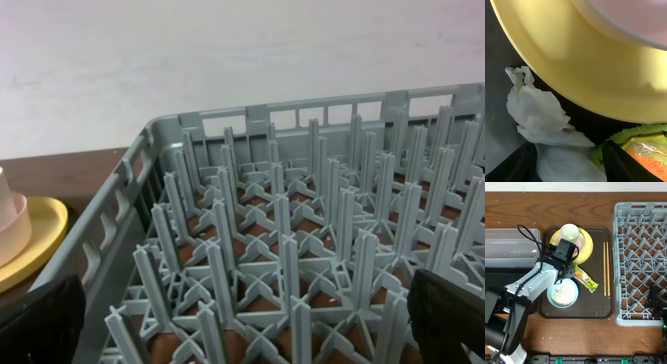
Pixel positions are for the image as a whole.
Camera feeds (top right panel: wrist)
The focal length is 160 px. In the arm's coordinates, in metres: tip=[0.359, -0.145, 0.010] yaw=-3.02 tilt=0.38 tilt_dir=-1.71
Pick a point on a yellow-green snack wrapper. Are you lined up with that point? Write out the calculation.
Yellow-green snack wrapper: at (657, 151)
Where the gripper would land: (565, 149)
Error right in the picture: about 0.051 m
Error up in the picture: about 0.000 m
Picture right, in the arm's axes = (cos(yaw), sin(yaw)) = (cos(-3.02), sin(-3.02)) = (-0.993, -0.121)
Picture up, in the arm's axes = (-sin(yaw), cos(yaw)) = (0.121, -0.993)
Move = error right * picture right + error up * picture up = 0.051 * (-0.993, -0.121) + 0.000 * (0.121, -0.993) = (-0.051, -0.006) m
Target = tip + move = (0.359, -0.145) + (-0.051, -0.006) = (0.308, -0.151) m
Distance to move = sqrt((-0.051)^2 + (-0.006)^2) = 0.051 m
Lined up (within 0.02 m)? 0.051 >= 0.02, so no
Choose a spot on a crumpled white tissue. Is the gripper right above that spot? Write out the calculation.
Crumpled white tissue: at (539, 113)
Where the gripper would land: (565, 149)
Error right in the picture: about -0.014 m
Error up in the picture: about 0.023 m
Picture right, in the arm's axes = (cos(yaw), sin(yaw)) = (cos(-3.02), sin(-3.02)) = (-0.993, -0.121)
Picture up, in the arm's axes = (-sin(yaw), cos(yaw)) = (0.121, -0.993)
Move = error right * picture right + error up * picture up = -0.014 * (-0.993, -0.121) + 0.023 * (0.121, -0.993) = (0.017, -0.021) m
Target = tip + move = (0.359, -0.145) + (0.017, -0.021) = (0.376, -0.166) m
Distance to move = sqrt(0.017^2 + (-0.021)^2) = 0.027 m
Lined up (within 0.02 m)? 0.027 >= 0.02, so no
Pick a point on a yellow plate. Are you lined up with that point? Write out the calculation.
Yellow plate: at (607, 65)
Where the gripper would land: (565, 149)
Error right in the picture: about 0.026 m
Error up in the picture: about 0.048 m
Picture right, in the arm's axes = (cos(yaw), sin(yaw)) = (cos(-3.02), sin(-3.02)) = (-0.993, -0.121)
Picture up, in the arm's axes = (-sin(yaw), cos(yaw)) = (0.121, -0.993)
Move = error right * picture right + error up * picture up = 0.026 * (-0.993, -0.121) + 0.048 * (0.121, -0.993) = (-0.020, -0.051) m
Target = tip + move = (0.359, -0.145) + (-0.020, -0.051) = (0.339, -0.196) m
Distance to move = sqrt((-0.020)^2 + (-0.051)^2) = 0.055 m
Lined up (within 0.02 m)? 0.055 >= 0.02, so no
